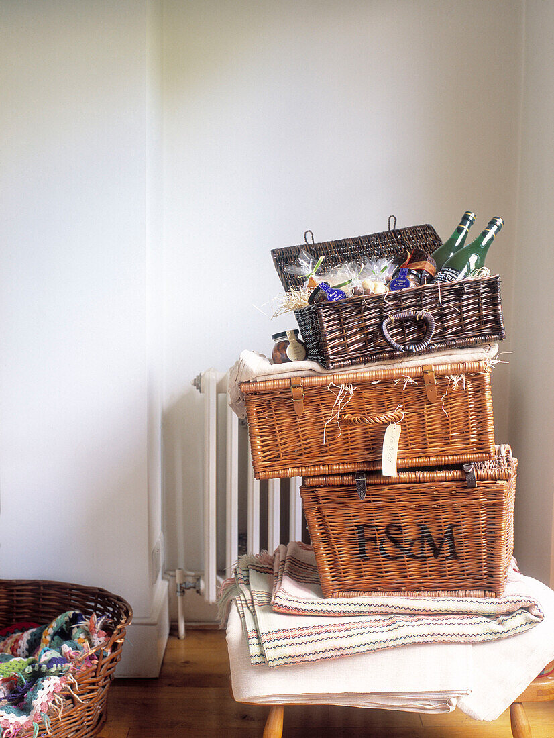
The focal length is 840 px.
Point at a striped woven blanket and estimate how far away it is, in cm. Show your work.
Location: (356, 620)
Edge pixels: (219, 602), (538, 622)
Size in the image = sqrt((538 - 219)^2 + (622 - 602)^2) = 320 px
Actual size: about 57.7 cm
Distance from the camera = focal length * actual size / size in the image = 840 * 57.7 / 320 = 151.5 cm
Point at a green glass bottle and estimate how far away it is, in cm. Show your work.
Location: (470, 255)
Edge pixels: (443, 281), (503, 221)
Size in the image = sqrt((503 - 443)^2 + (281 - 221)^2) = 85 px
Actual size: about 16.5 cm
Distance from the camera = focal length * actual size / size in the image = 840 * 16.5 / 85 = 163.1 cm
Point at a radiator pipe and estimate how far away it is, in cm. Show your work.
Location: (180, 602)
Edge pixels: (179, 569), (182, 640)
Size in the image = sqrt((182 - 179)^2 + (640 - 569)^2) = 71 px
Actual size: about 18.3 cm
Distance from the camera = focal length * actual size / size in the image = 840 * 18.3 / 71 = 216.5 cm
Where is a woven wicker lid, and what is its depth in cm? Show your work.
Location: (355, 249)
Edge pixels: (274, 264), (436, 233)
Size in the image = sqrt((436 - 274)^2 + (264 - 233)^2) = 165 px
Actual size: about 33.8 cm
Distance from the camera = focal length * actual size / size in the image = 840 * 33.8 / 165 = 172.1 cm
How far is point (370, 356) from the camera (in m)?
1.492
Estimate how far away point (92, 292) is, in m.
1.996
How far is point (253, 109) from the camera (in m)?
2.198
